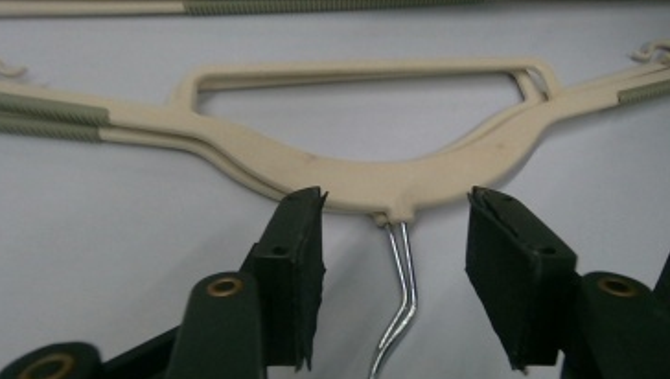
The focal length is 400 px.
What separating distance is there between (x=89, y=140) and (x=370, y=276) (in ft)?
0.382

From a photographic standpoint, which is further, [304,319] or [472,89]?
[472,89]

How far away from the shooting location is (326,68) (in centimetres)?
17.2

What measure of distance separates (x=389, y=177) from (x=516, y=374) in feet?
0.248

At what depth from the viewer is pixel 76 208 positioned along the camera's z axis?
0.141 meters

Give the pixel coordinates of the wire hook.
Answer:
(394, 330)

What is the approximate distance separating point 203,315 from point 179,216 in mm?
84

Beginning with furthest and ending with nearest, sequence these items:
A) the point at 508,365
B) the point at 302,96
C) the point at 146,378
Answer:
the point at 302,96
the point at 508,365
the point at 146,378

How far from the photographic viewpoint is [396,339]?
0.395 ft

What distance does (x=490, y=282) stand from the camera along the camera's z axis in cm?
8.5

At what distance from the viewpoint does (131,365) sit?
65 millimetres

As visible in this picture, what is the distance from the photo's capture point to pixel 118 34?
0.610ft

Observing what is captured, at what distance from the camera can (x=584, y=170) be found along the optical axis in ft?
0.506

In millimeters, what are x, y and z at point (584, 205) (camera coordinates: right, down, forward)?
(95, 6, 146)

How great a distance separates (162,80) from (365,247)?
0.368ft

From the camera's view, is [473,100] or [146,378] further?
[473,100]

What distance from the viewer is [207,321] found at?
6.2 centimetres

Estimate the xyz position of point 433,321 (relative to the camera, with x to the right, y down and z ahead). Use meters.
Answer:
(0.031, 0.041, 0.123)
